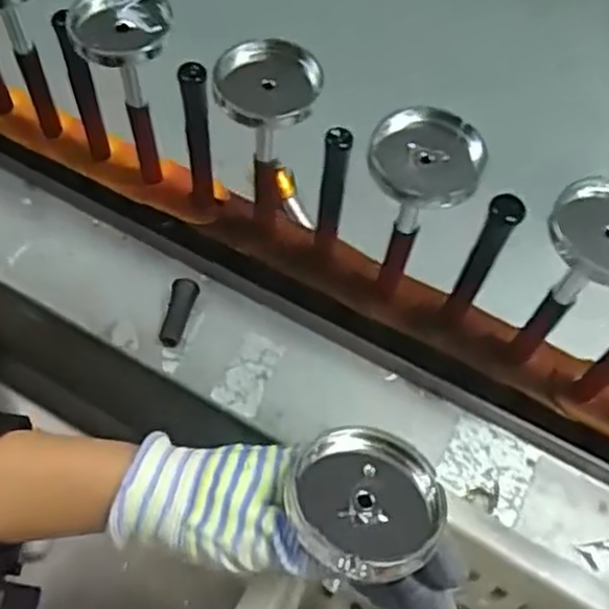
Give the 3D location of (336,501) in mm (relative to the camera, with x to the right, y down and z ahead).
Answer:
(13, 82, 318)

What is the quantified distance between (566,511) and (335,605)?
215 mm

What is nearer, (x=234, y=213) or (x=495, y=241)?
(x=495, y=241)

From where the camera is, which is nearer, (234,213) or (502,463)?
(502,463)

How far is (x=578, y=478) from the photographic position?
52.3 centimetres

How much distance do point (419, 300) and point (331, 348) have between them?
0.244 feet

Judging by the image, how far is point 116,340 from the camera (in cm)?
56.5

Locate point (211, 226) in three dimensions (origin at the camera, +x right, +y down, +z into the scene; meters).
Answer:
(-0.074, -0.062, 0.590)

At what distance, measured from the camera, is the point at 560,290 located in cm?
45.4

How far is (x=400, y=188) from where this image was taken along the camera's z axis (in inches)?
16.16

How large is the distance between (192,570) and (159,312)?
235mm

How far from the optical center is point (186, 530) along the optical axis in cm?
32.4

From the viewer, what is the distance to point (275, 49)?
462 mm

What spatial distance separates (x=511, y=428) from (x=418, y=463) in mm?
228

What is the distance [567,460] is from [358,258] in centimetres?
20.3

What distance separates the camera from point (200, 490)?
1.082 ft

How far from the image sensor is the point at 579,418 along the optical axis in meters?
0.529

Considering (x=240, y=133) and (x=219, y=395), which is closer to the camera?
(x=219, y=395)

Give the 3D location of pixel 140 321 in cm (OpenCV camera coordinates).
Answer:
(-12.5, 1.2, 57.0)

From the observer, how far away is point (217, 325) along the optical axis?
0.579 meters

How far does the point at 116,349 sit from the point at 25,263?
0.116m

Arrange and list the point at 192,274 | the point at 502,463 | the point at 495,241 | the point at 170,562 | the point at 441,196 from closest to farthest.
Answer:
the point at 441,196 < the point at 495,241 < the point at 502,463 < the point at 192,274 < the point at 170,562

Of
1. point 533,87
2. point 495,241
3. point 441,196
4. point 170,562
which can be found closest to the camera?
point 441,196
